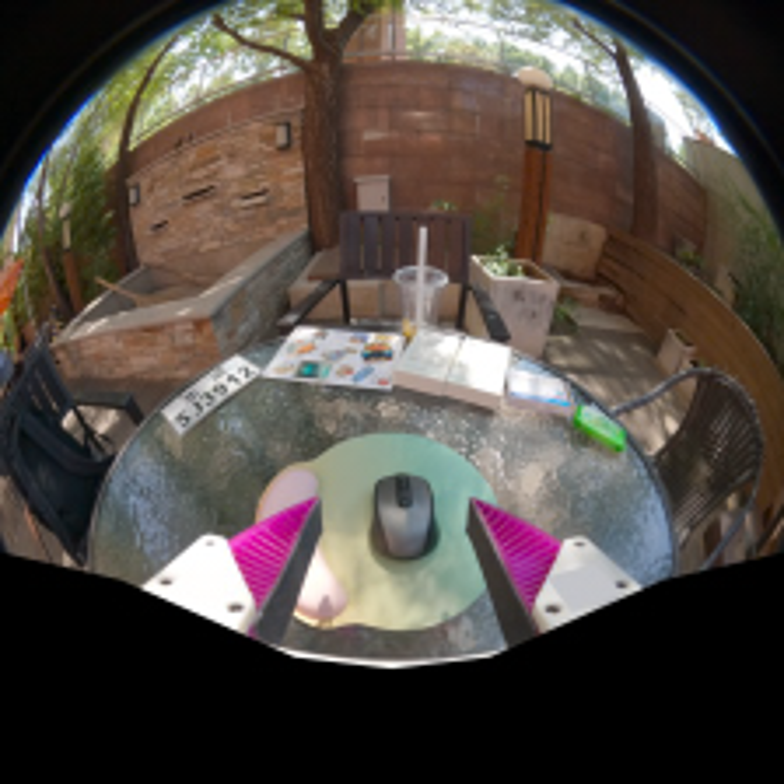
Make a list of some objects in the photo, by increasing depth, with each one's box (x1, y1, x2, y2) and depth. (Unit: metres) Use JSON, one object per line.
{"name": "green mouse pad", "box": [301, 434, 494, 630], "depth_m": 0.223}
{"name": "gray computer mouse", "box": [371, 472, 434, 560], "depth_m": 0.261}
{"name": "green plastic box", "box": [574, 406, 626, 452], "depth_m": 0.357}
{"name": "white book", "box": [508, 368, 574, 416], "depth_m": 0.404}
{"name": "white book", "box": [444, 336, 511, 410], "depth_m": 0.423}
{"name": "white number card", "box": [161, 357, 262, 434], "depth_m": 0.431}
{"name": "white book", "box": [392, 329, 462, 396], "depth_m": 0.432}
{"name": "clear plastic cup", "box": [392, 266, 448, 340], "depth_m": 0.492}
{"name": "sticker sheet", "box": [262, 326, 402, 392], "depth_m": 0.499}
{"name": "black chair", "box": [276, 210, 511, 343], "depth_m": 1.084}
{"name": "stone planter", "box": [469, 256, 560, 357], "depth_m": 1.541}

